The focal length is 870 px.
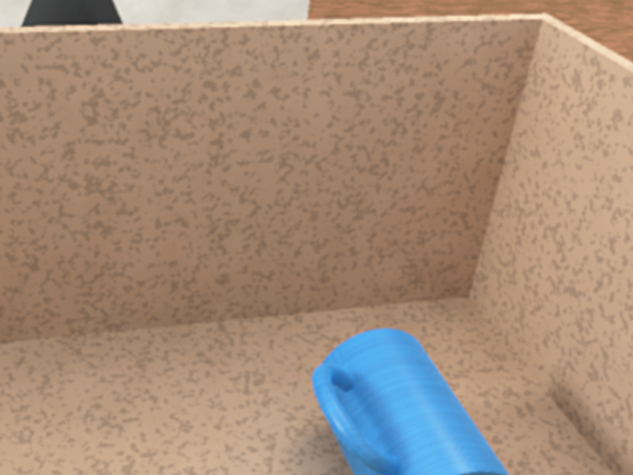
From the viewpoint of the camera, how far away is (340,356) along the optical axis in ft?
1.665

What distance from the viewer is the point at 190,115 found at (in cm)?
51.9

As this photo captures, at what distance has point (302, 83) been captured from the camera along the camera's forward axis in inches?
21.01

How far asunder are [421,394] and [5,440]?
24.0 centimetres

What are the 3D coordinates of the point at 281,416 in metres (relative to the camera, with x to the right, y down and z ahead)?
(-0.022, 0.111, 0.543)

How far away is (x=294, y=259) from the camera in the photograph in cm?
60.6

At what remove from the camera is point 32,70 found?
470 millimetres

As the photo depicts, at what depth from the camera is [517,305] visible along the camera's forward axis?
622 mm

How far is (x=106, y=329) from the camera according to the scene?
0.585 meters

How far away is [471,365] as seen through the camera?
0.612 metres

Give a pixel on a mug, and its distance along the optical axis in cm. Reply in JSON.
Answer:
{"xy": [413, 450], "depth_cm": 44.5}

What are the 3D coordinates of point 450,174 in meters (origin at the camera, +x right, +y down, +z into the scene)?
(0.090, -0.043, 0.611)
